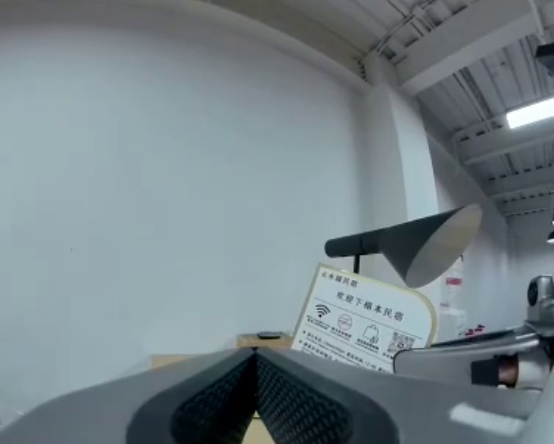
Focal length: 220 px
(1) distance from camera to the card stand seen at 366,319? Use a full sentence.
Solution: The distance from the camera to the card stand seen at 366,319 comes out to 174 mm.
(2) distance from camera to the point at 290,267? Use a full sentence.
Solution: The distance from the camera to the point at 290,267 comes out to 1114 mm.
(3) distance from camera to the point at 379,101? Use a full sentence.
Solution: The distance from the camera to the point at 379,101 comes out to 1618 mm.
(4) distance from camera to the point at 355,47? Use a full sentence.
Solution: The distance from the camera to the point at 355,47 comes out to 1715 mm.
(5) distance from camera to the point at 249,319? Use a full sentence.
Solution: The distance from the camera to the point at 249,319 comes out to 958 mm.
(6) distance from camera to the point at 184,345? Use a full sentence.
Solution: The distance from the camera to the point at 184,345 comes out to 789 mm.
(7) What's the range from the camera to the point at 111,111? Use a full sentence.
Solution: Along the camera's viewing axis, the point at 111,111 is 772 mm out.
